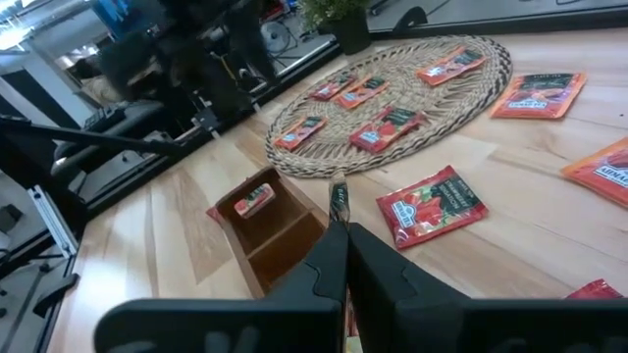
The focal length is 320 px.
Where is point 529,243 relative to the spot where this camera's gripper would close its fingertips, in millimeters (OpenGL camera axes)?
(132, -25, -105)

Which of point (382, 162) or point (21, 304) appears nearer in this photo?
point (382, 162)

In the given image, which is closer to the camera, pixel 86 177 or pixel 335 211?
pixel 335 211

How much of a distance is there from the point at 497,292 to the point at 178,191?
496 millimetres

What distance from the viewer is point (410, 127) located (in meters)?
0.365

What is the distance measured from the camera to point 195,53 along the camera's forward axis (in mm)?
263

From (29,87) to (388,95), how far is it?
4.869 metres

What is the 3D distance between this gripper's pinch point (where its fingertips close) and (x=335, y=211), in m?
0.011

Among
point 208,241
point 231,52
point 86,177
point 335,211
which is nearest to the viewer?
point 335,211

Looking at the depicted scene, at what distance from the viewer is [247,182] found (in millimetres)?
317

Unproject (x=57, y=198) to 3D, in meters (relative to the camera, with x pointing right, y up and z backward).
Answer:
(-0.482, -0.036, -0.587)

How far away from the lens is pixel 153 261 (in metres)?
0.406

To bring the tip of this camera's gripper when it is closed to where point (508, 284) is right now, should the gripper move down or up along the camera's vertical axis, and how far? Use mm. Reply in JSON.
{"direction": "down", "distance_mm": 48}

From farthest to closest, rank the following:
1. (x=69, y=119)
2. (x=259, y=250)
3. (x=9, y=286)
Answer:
(x=69, y=119)
(x=9, y=286)
(x=259, y=250)

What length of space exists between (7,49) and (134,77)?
4.868 metres

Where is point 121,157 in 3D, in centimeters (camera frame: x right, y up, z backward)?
(-50.3, 5.6, -81.4)

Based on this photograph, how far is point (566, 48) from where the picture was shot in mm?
370

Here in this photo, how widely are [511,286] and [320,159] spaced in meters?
0.258

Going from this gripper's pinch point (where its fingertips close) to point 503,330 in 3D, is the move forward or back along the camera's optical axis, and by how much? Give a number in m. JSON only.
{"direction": "back", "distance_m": 0.072}

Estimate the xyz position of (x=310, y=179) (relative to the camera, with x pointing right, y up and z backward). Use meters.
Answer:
(-0.009, -0.001, -0.393)

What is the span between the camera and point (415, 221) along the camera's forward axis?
266 mm

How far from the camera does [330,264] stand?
0.243 ft

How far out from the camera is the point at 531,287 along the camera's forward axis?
0.630 ft

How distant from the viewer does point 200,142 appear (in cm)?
67.5

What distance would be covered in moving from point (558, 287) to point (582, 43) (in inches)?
12.82

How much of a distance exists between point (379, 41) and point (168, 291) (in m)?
0.633

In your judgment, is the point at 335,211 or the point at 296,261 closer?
the point at 335,211
